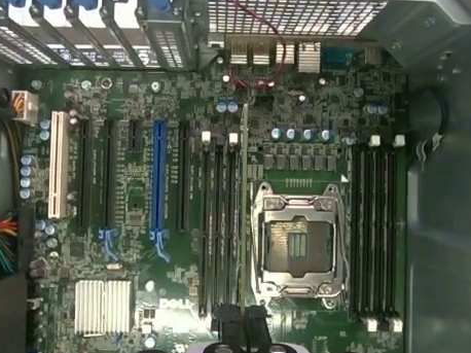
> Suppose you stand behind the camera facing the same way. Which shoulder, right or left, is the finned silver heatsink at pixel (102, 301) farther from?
Right.
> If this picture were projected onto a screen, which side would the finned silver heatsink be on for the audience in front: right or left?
Left.
